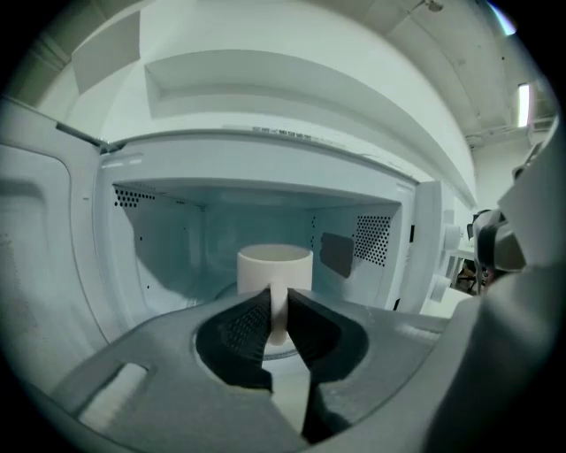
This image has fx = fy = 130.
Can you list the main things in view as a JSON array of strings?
["microwave", "white mug", "gripper", "ceiling light"]

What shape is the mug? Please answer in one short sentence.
The mug is a cylinder with a handle on its side.

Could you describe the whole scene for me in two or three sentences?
A gripper with dark fingertips is holding a white mug by its handle at an open microwave. The microwave has a pale interior with patches of small vent holes on its side walls. The view is through a round fisheye lens, with a white ceiling and a bright light visible in the background.

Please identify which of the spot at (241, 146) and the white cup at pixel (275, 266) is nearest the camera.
The nearer one is the spot at (241, 146).

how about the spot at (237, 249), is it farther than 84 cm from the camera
No.

